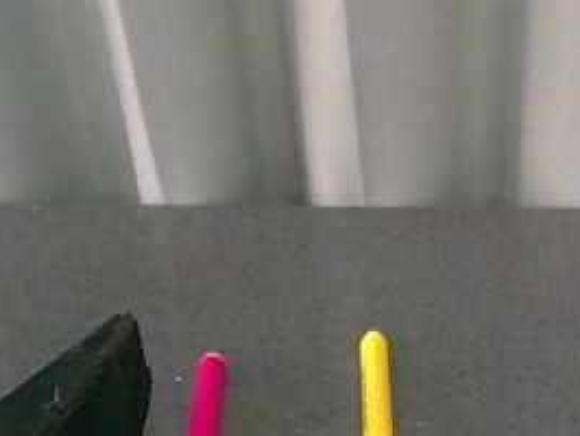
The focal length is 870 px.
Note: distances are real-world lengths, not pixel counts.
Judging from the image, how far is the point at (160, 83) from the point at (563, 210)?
30.6 centimeters.
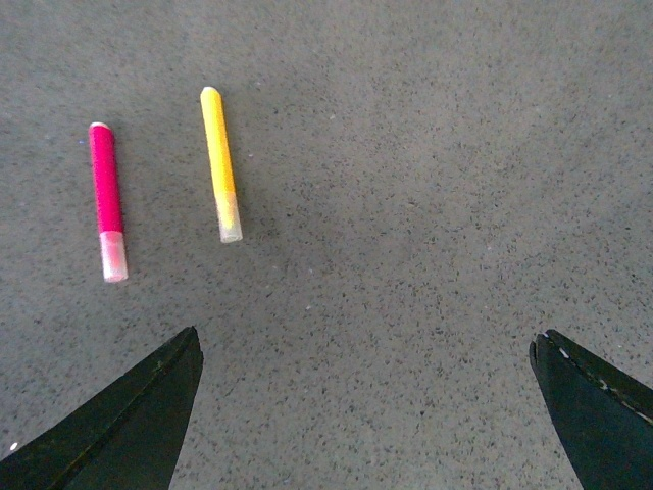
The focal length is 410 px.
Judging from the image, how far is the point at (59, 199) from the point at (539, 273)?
36.4 centimeters.
